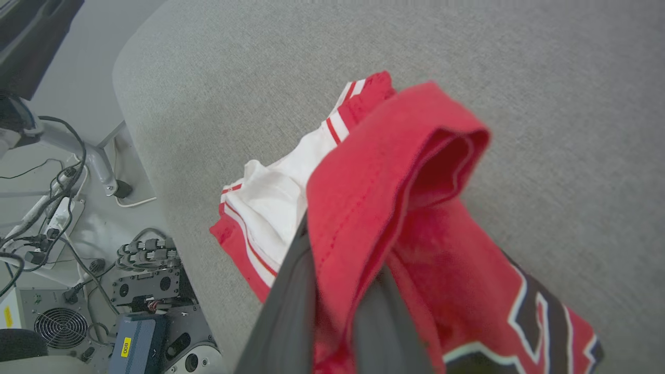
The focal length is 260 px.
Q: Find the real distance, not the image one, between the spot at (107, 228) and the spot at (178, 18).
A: 758mm
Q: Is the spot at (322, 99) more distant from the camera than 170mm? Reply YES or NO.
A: YES
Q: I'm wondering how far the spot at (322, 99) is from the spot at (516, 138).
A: 155mm
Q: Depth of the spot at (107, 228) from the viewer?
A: 801mm
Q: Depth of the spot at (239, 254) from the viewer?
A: 204mm
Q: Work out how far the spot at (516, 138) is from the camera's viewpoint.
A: 170mm
